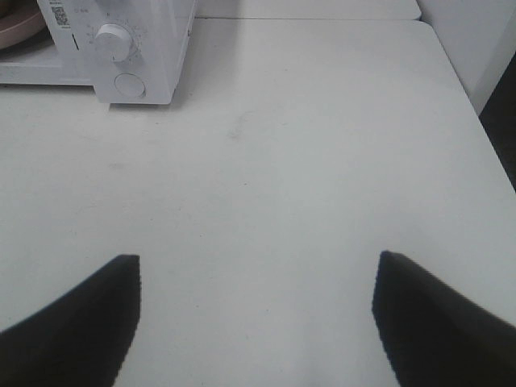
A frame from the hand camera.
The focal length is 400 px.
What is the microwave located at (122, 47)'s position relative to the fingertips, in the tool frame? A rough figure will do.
Should be 139 mm left, 47 mm up and 365 mm forward.
